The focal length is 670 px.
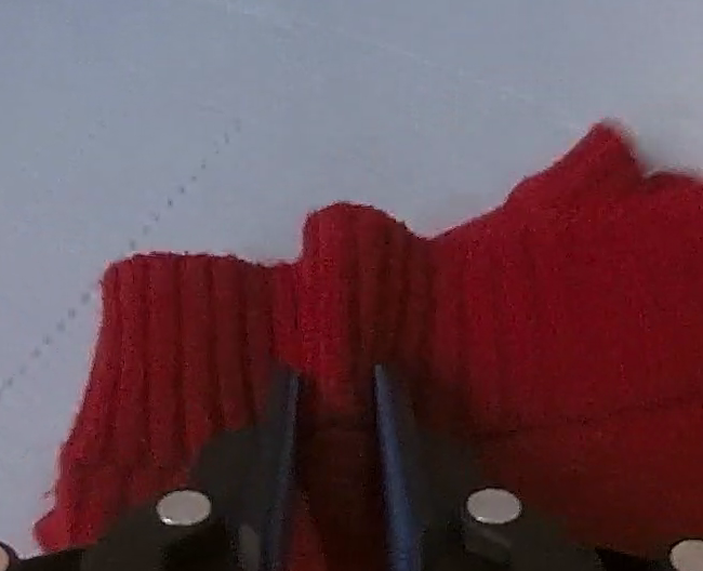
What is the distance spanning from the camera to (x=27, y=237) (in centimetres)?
18.8

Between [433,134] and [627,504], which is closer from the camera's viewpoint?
[627,504]

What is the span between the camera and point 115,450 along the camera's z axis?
12.0cm

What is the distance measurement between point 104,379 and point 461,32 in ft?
0.521

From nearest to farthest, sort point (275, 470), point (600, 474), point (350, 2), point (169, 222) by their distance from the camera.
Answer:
point (275, 470)
point (600, 474)
point (169, 222)
point (350, 2)

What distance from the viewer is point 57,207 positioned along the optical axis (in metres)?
0.192

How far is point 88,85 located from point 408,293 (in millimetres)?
156

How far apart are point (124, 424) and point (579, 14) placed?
0.635 ft

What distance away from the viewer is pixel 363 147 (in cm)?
18.9

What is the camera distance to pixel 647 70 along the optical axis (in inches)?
7.55

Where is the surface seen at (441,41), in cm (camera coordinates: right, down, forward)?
(3.1, -8.0, 20.9)

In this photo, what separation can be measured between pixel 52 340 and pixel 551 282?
128 mm

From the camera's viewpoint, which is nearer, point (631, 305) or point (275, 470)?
point (275, 470)

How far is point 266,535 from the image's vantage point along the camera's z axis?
8.1 cm

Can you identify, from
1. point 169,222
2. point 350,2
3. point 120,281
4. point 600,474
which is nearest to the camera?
point 600,474

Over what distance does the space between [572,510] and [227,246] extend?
0.111 metres

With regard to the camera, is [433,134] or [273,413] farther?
[433,134]

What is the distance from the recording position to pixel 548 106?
18.8 cm

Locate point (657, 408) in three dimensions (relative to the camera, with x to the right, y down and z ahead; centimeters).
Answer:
(5.9, 2.5, 11.8)

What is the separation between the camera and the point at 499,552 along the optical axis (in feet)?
0.250

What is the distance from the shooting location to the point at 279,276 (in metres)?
0.139

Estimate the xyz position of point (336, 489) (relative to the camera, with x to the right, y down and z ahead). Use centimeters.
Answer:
(-0.2, 3.6, 11.2)
